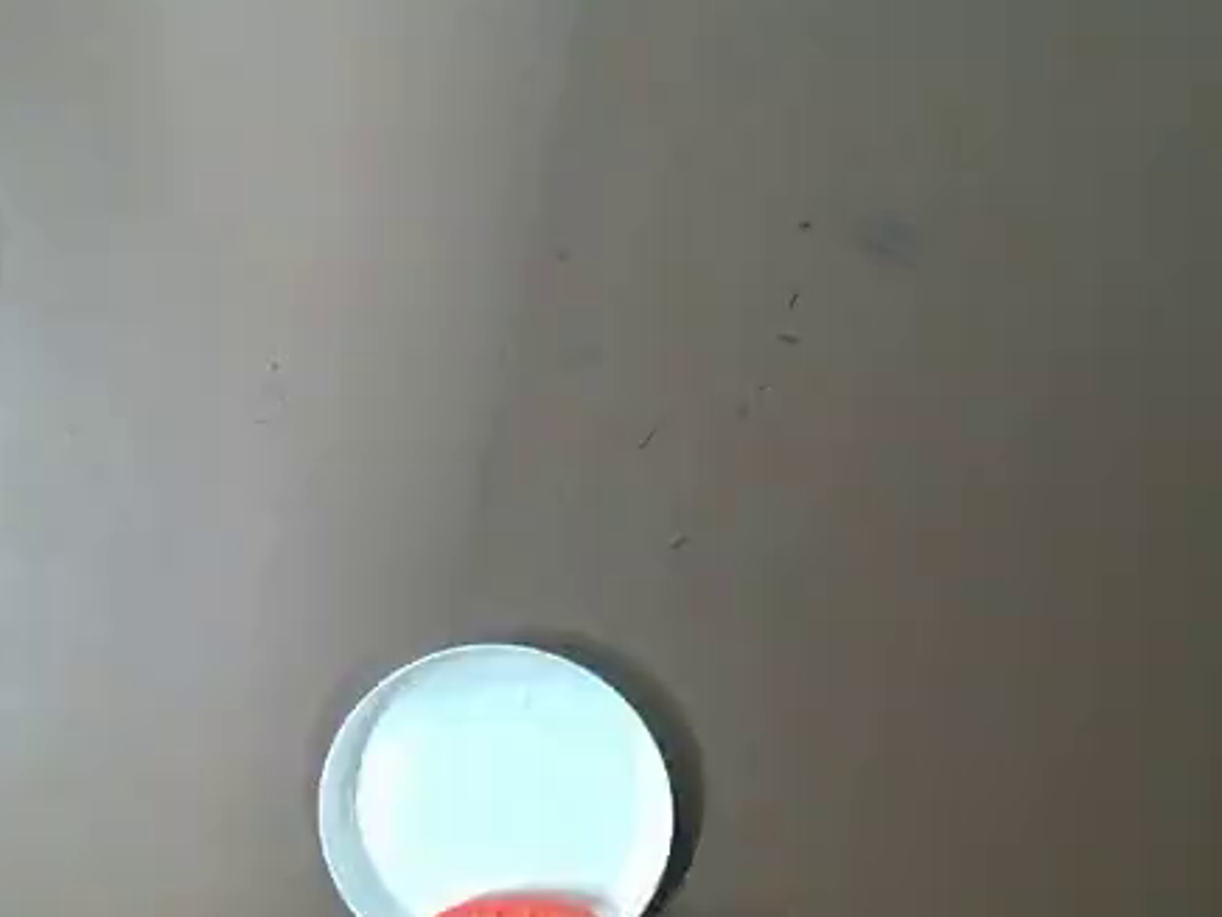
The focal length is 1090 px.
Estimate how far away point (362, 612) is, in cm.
56.6
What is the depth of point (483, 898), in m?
0.578
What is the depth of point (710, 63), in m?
0.528
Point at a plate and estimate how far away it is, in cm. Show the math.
Pixel: (494, 769)
Edges: (321, 829), (664, 770)
Size in pixels = sqrt((664 - 321)^2 + (829 - 770)^2) = 348 px
Real size ≈ 18.1 cm
Depth = focal length * real size / size in pixels = 1090 * 18.1 / 348 = 56.7 cm
